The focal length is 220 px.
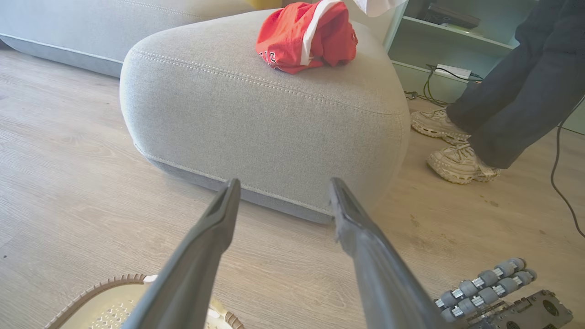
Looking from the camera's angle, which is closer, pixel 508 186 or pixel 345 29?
pixel 345 29

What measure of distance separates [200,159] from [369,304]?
1.456 feet

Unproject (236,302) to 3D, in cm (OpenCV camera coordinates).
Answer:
(-9.8, 26.6, 40.4)

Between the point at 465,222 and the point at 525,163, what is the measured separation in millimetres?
717

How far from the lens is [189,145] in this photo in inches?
17.28

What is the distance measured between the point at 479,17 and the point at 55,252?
1927 millimetres

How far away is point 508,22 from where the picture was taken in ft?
3.74

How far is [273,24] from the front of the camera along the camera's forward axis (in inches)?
14.63

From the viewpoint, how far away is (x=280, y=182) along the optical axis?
43.8 centimetres

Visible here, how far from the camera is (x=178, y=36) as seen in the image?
1.332ft

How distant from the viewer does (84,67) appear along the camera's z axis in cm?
89.5

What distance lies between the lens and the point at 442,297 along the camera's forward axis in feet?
1.11

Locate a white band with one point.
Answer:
(305,39)

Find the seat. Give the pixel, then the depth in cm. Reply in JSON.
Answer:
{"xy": [256, 123], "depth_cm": 38.2}

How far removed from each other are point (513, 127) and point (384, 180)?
24.51 inches

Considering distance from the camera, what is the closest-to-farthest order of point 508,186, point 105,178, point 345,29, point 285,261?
point 345,29 < point 285,261 < point 105,178 < point 508,186

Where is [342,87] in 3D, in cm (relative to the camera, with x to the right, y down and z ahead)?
(8.4, -11.4, 35.9)

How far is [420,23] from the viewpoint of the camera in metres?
1.20

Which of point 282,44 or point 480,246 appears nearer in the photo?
point 282,44
